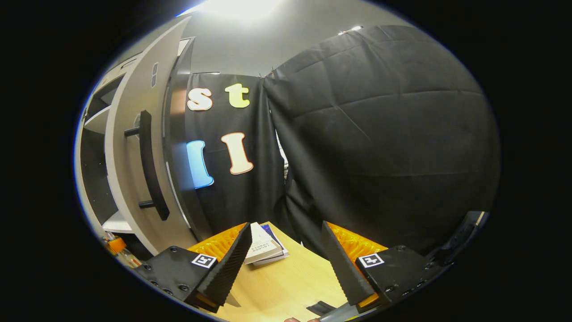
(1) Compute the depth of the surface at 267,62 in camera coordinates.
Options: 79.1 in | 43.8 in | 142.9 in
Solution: 43.8 in
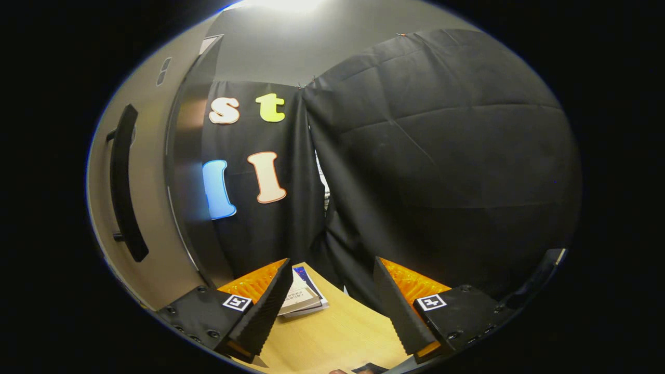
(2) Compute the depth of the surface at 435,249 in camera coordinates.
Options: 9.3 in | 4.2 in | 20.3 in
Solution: 20.3 in
